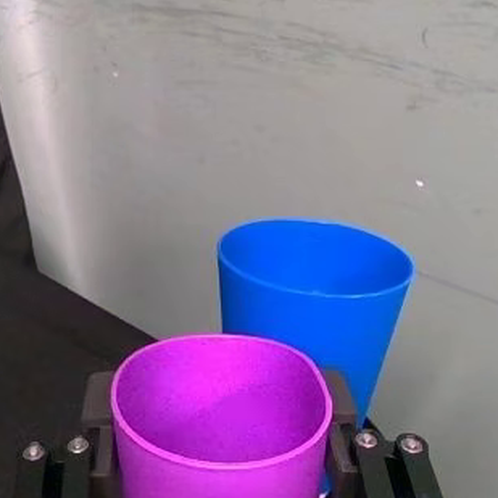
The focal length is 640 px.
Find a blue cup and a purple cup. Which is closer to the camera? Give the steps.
Blue cup: at (326, 303), depth: about 19.4 cm
Purple cup: at (223, 416), depth: about 17.0 cm
Comparison: 17.0 < 19.4
Answer: purple cup
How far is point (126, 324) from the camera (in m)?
0.465
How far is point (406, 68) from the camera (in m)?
0.534
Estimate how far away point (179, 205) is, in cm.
81.2
